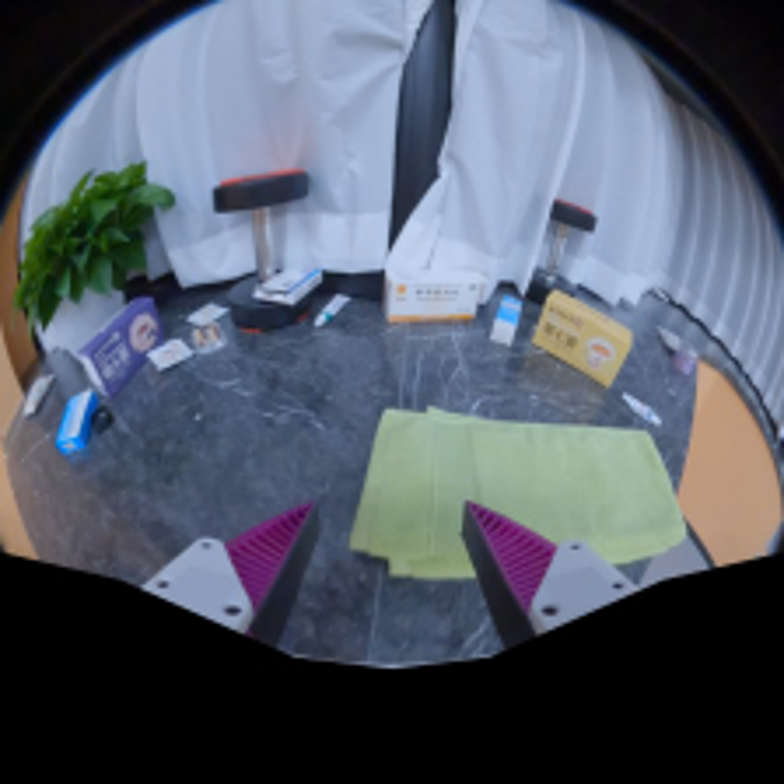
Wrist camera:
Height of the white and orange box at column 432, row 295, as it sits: 8 centimeters
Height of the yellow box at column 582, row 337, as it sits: 10 centimeters
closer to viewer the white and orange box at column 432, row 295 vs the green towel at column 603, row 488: The green towel
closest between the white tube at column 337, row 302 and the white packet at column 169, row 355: The white packet
